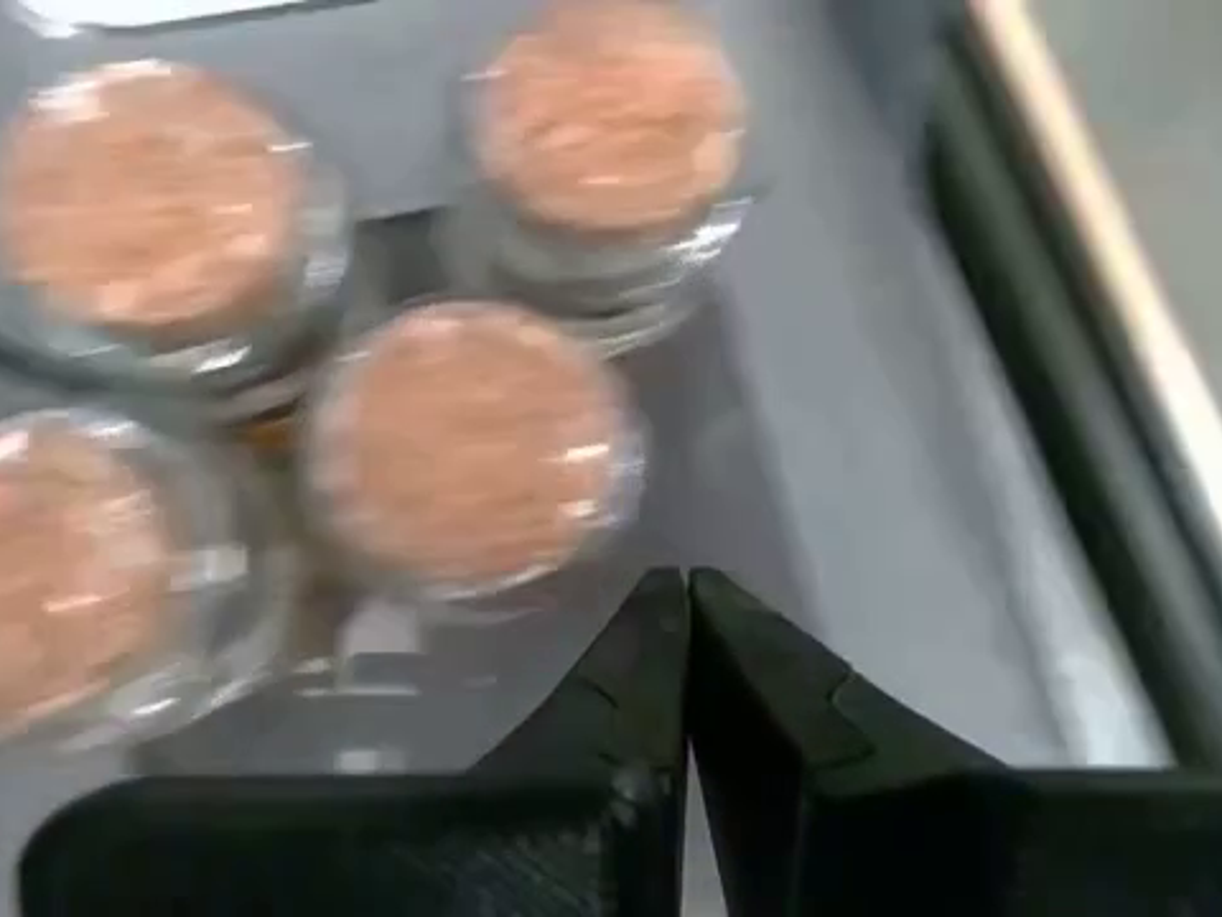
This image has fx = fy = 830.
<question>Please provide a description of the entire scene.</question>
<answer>Several round, clear containers with orange-pink tops or contents rest on a grey surface, and the view is blurred as if by motion. The black jaws of a gripper extend into the view from the bottom edge. A dark strip and a pale strip run diagonally along the right side.</answer>
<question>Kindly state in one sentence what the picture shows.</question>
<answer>The picture shows a blurred view of round, clear containers with orange-pink tops or contents on a grey surface, with a black gripper in the foreground.</answer>
<question>Could you tell me the width of the jars at pixel (464,447)? Report lengths in centimetres.</question>
<answer>3.6 cm</answer>
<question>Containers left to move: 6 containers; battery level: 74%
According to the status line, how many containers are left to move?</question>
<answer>6 containers</answer>
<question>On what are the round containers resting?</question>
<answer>A grey surface</answer>
